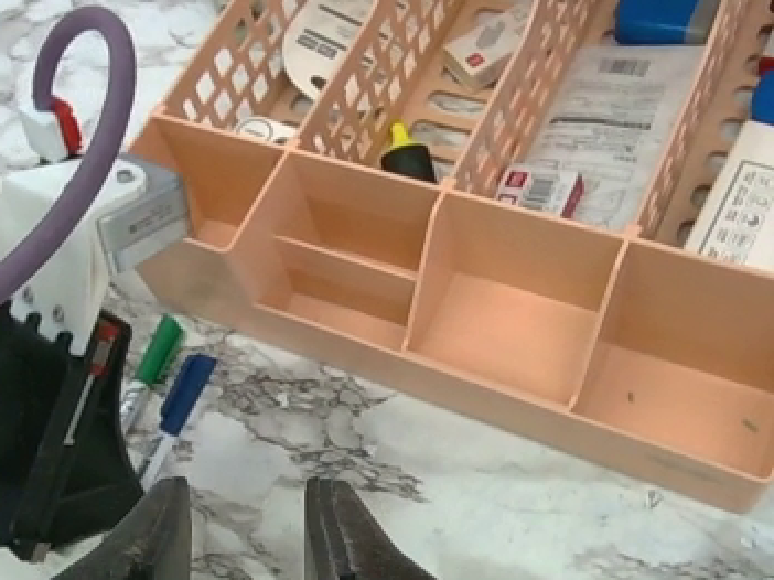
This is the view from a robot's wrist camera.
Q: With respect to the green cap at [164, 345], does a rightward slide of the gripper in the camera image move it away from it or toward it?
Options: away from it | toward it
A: away from it
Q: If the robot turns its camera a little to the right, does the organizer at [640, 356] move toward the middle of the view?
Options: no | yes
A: yes
